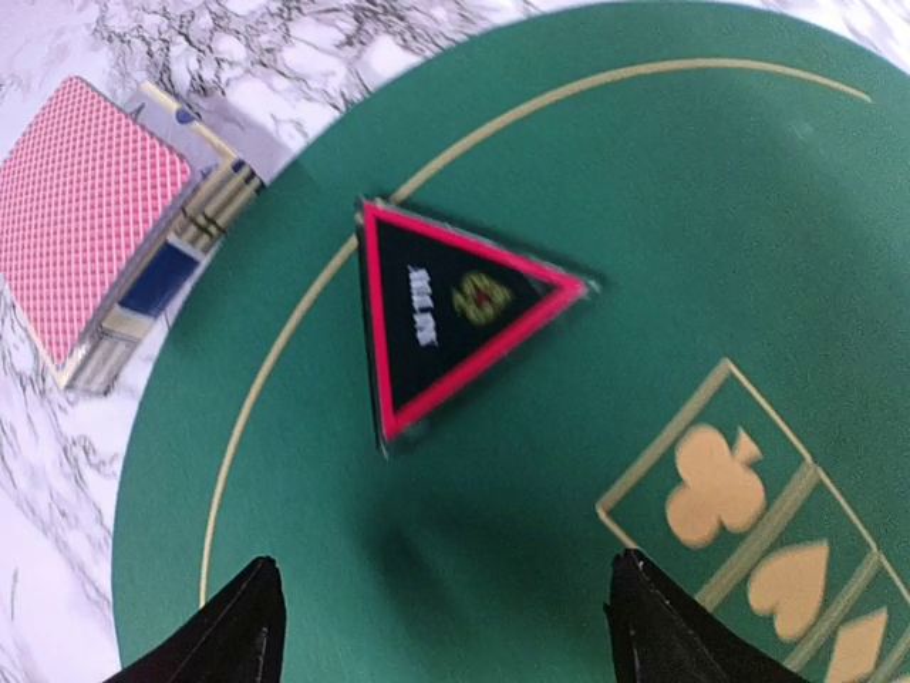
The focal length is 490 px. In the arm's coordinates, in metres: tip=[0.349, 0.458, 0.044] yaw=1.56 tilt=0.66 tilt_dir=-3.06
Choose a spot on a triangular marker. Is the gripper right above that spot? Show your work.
Triangular marker: pixel (452, 299)
Where the gripper would land: (454, 558)
Error right in the picture ≈ 0.001 m
Error up in the picture ≈ 0.065 m
Picture right, in the arm's axes = (cos(yaw), sin(yaw)) = (cos(1.56), sin(1.56)) = (0.011, 1.000)
Picture up, in the arm's axes = (-sin(yaw), cos(yaw)) = (-1.000, 0.011)
Move = error right · picture right + error up · picture up = 0.001 · (0.011, 1.000) + 0.065 · (-1.000, 0.011) = (-0.065, 0.002) m
Goal = tip + move = (0.349, 0.458) + (-0.065, 0.002) = (0.284, 0.460) m
Distance to move = √((-0.065)² + 0.002²) = 0.065 m
Lined up (within 0.02 m)? 0.065 ≥ 0.02, so no
